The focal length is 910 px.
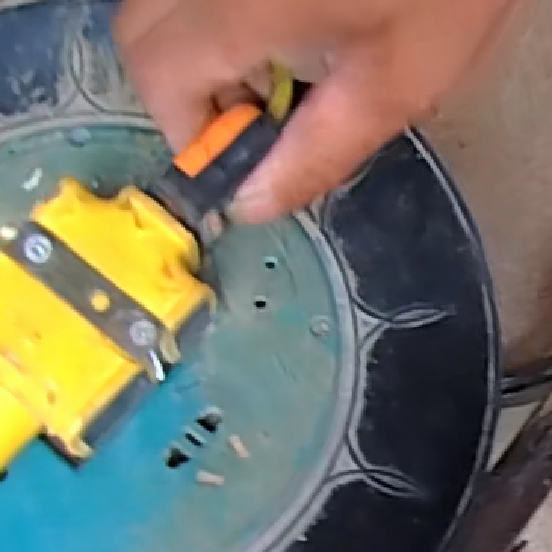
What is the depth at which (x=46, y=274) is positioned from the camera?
27.7 centimetres

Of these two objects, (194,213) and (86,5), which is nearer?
(194,213)

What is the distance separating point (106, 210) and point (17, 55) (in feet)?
0.311

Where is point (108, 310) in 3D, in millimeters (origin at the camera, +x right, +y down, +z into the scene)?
(-51, 11, 276)

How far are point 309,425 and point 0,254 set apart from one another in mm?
110

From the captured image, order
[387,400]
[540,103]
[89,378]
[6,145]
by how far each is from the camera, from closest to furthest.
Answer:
[89,378]
[387,400]
[6,145]
[540,103]

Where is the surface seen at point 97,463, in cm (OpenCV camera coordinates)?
(-5.7, 6.0, 28.8)

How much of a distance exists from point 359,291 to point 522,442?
3.00 inches

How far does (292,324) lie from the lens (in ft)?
1.014

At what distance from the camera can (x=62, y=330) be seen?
0.272 m

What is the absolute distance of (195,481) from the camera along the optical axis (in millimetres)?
286

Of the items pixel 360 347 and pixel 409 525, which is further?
pixel 360 347

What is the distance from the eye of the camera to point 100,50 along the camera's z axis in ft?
1.147

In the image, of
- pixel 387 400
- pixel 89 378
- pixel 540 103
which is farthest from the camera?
pixel 540 103

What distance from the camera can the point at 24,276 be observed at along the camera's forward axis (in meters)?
0.277

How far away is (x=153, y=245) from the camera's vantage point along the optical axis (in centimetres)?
28.2

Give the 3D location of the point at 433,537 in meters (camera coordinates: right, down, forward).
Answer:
(0.048, 0.079, 0.268)

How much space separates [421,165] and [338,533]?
130 millimetres

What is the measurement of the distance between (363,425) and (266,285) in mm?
59

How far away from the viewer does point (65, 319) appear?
27.3 cm

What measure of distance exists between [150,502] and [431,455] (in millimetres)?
91

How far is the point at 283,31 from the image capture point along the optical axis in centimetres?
26.0

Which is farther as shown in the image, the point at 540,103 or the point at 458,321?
the point at 540,103
